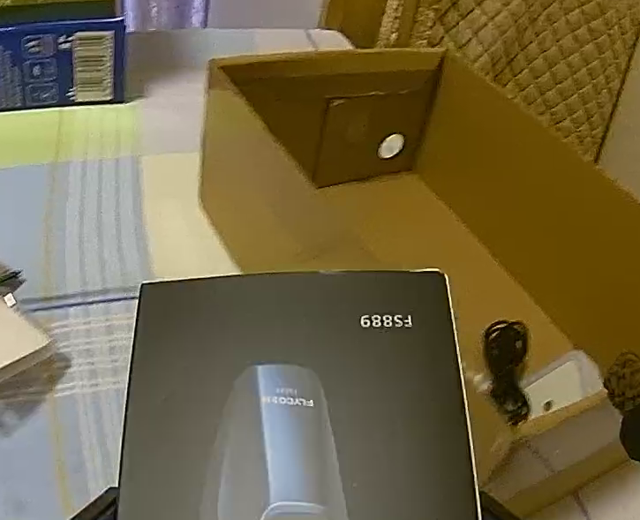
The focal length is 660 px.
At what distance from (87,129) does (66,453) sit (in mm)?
345

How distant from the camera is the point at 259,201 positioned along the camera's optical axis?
0.41 meters

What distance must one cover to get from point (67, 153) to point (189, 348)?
18.27 inches

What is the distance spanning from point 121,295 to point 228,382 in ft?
1.05

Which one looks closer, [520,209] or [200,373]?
[200,373]

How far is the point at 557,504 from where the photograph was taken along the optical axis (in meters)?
0.37

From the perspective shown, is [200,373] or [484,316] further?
[484,316]

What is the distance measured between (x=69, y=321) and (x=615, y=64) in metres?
0.89

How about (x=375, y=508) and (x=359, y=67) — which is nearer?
(x=375, y=508)

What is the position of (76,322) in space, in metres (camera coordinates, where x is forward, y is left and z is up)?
(0.415, 0.161, -0.039)

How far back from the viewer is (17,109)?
593 mm

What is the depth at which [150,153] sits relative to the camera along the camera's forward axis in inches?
22.51

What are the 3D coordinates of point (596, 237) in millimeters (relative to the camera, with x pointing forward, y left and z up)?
(438, -194, 20)

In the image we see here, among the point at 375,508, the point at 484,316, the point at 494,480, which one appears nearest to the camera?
the point at 375,508

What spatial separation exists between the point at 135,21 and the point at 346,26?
871mm

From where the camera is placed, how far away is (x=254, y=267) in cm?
44.3

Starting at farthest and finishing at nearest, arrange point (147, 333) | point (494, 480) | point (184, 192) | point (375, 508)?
point (184, 192) → point (494, 480) → point (147, 333) → point (375, 508)

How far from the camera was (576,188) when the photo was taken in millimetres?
445

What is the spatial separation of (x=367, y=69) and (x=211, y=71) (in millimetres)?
131

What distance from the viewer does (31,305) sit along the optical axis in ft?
1.37

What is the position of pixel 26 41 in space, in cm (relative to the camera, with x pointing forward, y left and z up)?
(55.1, 26.9, 21.1)

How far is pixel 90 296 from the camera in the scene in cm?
43.5

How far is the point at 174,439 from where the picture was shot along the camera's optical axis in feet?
0.44
